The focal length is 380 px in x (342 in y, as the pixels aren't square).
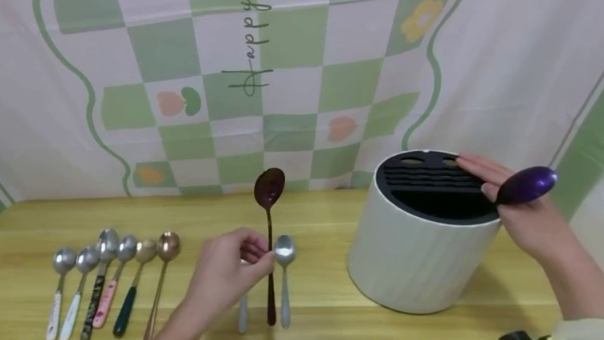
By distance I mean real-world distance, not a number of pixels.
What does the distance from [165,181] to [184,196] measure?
0.055 m

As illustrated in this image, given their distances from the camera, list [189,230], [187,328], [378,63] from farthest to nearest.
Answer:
1. [189,230]
2. [378,63]
3. [187,328]

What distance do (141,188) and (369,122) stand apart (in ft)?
1.448

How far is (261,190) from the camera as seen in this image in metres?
0.435

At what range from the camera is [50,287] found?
538 mm

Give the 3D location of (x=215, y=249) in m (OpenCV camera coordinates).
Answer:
(-0.090, 0.094, 0.395)

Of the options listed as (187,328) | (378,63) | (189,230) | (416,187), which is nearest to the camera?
(187,328)

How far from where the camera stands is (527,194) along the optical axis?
0.444 m

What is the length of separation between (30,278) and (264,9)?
57.8cm

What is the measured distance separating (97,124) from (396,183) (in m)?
0.448

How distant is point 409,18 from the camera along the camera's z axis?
0.537 m

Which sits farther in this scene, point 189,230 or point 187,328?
point 189,230

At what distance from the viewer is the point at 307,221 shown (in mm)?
682

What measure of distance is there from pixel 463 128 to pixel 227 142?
0.389 meters

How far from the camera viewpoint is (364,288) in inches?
22.71

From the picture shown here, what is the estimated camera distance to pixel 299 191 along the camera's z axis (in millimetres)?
747

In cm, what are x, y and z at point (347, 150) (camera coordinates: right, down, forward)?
(7.6, -3.7, 69.9)

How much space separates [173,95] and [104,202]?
12.92 inches

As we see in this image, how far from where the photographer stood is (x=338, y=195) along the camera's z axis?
29.78 inches

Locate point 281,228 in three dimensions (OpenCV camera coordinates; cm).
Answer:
(-3.4, 11.1, 65.5)

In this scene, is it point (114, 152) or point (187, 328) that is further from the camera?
point (114, 152)

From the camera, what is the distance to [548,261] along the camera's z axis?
16.65 inches
